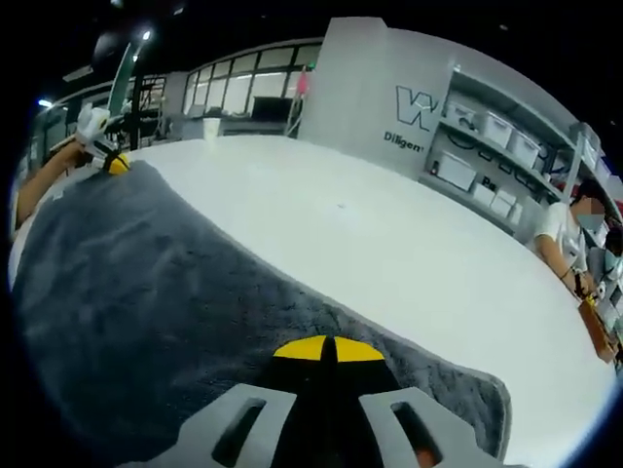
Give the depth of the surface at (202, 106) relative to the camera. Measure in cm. Approximately 252.5 cm.
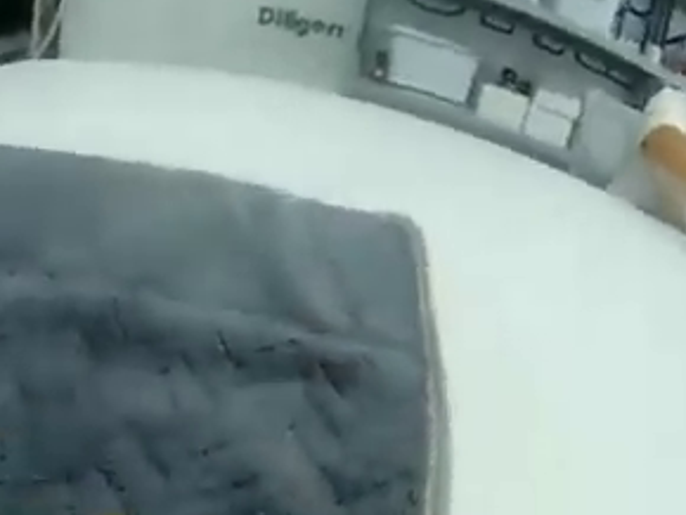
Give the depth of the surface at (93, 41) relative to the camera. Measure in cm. Approximately 244.4 cm.
